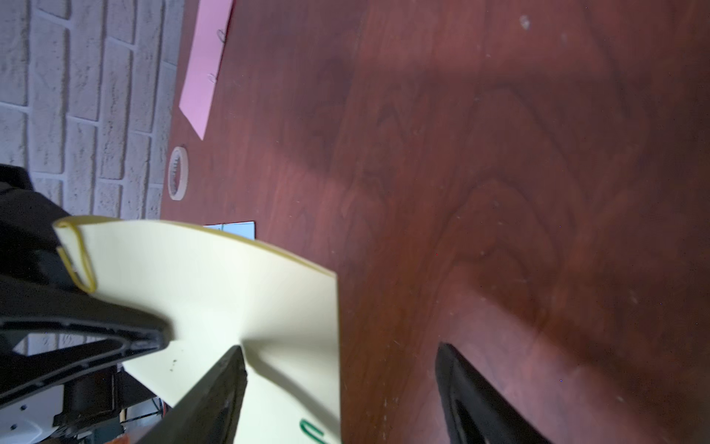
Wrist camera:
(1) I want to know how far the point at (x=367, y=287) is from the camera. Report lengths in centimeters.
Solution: 16.1 cm
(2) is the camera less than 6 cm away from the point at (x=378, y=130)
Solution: No
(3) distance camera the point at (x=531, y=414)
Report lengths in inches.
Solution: 4.0 in
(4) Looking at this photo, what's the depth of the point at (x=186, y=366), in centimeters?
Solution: 12.3 cm
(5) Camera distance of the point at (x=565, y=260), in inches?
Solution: 3.8 in
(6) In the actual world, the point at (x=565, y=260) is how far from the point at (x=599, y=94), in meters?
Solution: 0.059 m
